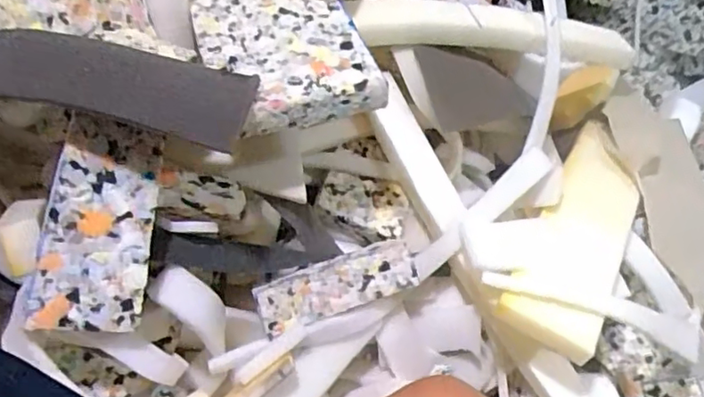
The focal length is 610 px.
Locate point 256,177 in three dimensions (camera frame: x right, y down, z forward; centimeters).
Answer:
(-10.7, -2.3, 68.6)

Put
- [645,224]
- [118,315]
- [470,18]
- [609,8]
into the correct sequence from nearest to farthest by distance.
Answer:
[118,315]
[470,18]
[645,224]
[609,8]

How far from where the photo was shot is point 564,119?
1011mm

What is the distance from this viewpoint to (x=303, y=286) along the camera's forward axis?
2.254ft

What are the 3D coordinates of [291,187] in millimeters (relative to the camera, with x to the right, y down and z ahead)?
(-66, -12, 681)

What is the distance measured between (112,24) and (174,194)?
0.586 ft

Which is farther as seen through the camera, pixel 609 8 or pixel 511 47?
pixel 609 8

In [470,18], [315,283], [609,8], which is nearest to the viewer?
[315,283]

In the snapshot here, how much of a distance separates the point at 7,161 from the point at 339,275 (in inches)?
16.10

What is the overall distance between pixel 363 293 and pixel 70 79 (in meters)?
0.373

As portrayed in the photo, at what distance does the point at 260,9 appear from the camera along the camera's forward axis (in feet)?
2.217

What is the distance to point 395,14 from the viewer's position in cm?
75.6

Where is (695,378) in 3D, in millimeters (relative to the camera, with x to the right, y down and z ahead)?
(505, 265, 874)

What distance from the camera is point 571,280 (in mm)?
688

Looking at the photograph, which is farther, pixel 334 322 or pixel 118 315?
pixel 334 322

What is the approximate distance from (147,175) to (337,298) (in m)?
0.247

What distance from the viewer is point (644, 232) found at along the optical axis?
85.9 cm

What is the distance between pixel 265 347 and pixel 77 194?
0.818 ft

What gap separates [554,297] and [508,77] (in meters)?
0.337

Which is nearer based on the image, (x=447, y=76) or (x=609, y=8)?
(x=447, y=76)

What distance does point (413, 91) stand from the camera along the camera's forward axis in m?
0.801

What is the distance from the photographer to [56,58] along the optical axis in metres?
0.579

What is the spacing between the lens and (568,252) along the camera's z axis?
724 mm
